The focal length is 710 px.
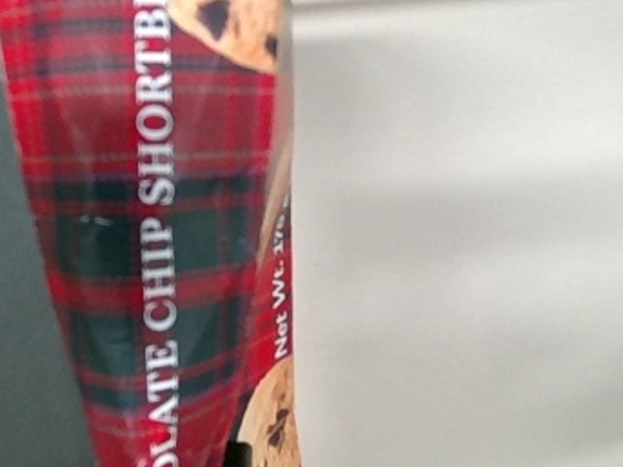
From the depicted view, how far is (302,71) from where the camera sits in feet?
0.929

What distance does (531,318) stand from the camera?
318mm

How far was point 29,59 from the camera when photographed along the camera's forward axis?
3.06 inches

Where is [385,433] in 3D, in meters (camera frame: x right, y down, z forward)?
(0.032, 0.088, 0.314)

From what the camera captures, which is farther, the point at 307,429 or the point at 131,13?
the point at 307,429

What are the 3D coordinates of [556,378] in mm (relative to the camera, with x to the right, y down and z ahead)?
(110, 66, 325)

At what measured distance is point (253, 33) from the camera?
0.085m

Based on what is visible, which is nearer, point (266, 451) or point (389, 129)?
point (266, 451)

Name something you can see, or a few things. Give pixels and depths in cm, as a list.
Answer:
- tray (538,255): 31.4 cm
- box (155,217): 8.3 cm

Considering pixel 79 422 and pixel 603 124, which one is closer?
pixel 79 422

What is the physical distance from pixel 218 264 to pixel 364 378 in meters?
0.229

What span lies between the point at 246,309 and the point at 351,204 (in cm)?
20.0

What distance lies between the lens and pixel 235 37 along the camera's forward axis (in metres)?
0.083

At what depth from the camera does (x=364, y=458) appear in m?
0.314

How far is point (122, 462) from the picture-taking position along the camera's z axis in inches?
3.54

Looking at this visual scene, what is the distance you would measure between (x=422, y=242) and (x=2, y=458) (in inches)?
7.85

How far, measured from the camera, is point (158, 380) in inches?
3.48
